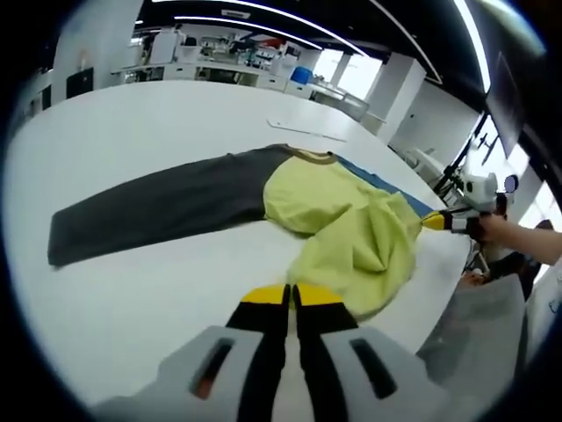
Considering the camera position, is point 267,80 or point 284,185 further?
point 267,80

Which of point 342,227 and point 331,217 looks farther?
point 331,217

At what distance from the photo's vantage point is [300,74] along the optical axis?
2.15 meters

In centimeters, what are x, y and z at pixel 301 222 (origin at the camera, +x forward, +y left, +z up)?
(23.5, -1.6, -2.2)

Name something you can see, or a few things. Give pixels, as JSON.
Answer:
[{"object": "white table", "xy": [132, 141]}]

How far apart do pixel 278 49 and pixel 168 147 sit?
23.030 feet

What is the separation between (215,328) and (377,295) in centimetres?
17.6

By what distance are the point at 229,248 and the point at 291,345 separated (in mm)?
119

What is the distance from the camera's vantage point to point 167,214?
7.15 inches

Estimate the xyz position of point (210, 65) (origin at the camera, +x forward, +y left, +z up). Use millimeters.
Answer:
(1642, 974, 1729)

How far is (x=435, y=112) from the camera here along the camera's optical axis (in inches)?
129.02

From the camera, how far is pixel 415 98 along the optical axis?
3.66 meters

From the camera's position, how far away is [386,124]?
364.5 centimetres

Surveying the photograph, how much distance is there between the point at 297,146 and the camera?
43.1 cm

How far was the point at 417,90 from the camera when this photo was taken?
311.5 centimetres

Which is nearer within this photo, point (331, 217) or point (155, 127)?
point (331, 217)

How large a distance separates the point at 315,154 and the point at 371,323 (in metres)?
0.36

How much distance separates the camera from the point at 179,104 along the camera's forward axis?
0.43 m
